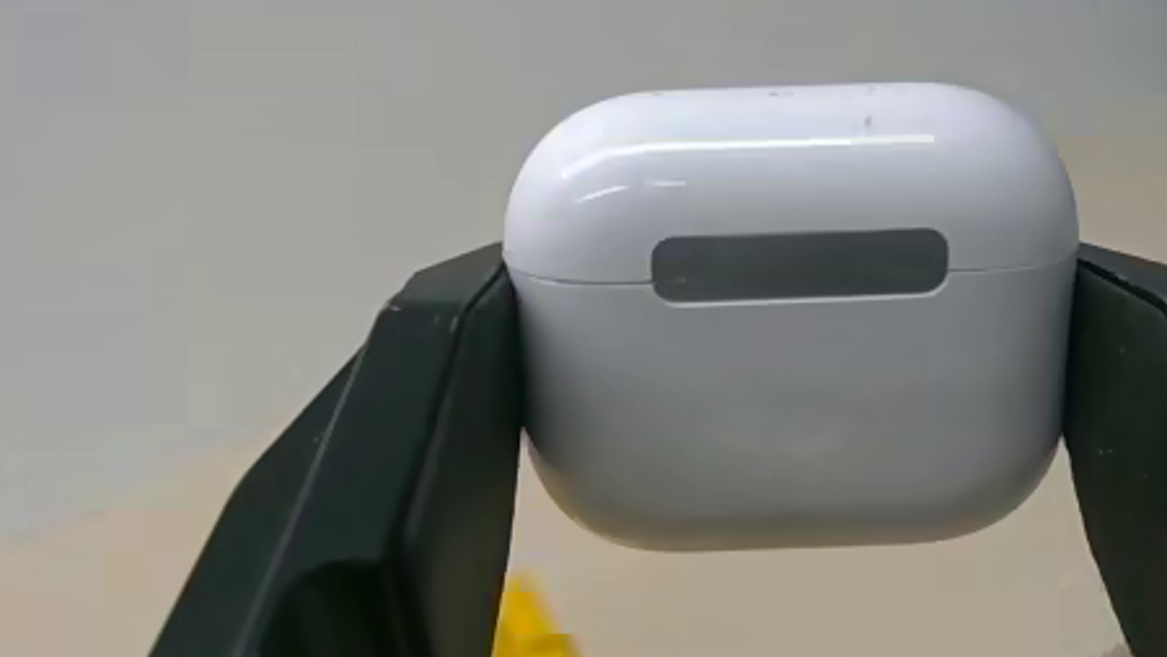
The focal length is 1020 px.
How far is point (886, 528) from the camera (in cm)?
9.1
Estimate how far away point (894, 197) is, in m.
0.083
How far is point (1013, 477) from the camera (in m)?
0.088
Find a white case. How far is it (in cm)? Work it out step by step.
Position in the image: (793, 347)
Edges: (524, 326), (1069, 306)
Apparent span = sqrt((1069 - 524)^2 + (326 - 306)^2) = 545 px
Real span ≈ 4.7 cm
Distance = focal length * real span / apparent span = 1020 * 4.7 / 545 = 8.8 cm
